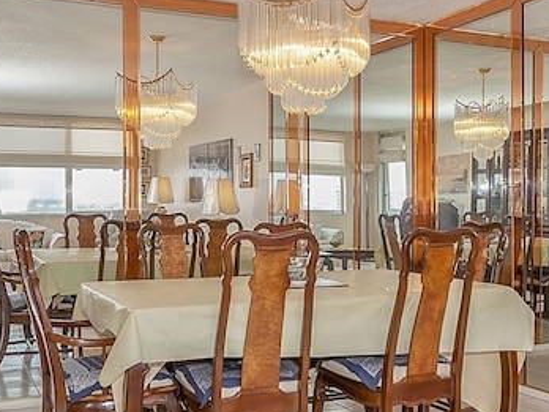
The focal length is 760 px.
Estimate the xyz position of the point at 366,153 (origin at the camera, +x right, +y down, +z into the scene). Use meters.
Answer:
(0.72, -0.41, 5.89)

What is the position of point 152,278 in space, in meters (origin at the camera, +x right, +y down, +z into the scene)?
(-0.70, 0.42, 4.36)

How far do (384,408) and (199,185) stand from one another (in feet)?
8.01

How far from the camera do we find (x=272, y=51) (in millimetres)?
3695

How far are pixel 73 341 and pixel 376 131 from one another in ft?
11.5

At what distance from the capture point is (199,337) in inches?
119

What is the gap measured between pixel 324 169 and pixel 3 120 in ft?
7.56

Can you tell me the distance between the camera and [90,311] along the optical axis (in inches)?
142

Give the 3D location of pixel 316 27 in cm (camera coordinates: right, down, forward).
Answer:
(20, -86, 365)

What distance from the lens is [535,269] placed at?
4.87 meters

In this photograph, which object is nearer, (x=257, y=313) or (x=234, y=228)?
(x=257, y=313)

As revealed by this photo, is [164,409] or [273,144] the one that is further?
[273,144]

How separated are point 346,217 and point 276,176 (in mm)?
675

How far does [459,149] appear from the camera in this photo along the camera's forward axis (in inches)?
218

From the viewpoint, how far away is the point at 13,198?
466 centimetres

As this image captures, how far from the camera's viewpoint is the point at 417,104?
5888 mm

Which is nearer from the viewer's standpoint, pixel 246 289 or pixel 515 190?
pixel 246 289

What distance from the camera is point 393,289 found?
11.6 ft

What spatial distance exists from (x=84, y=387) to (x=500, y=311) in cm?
189

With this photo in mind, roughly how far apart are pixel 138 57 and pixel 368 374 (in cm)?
264

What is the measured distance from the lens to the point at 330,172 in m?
5.74
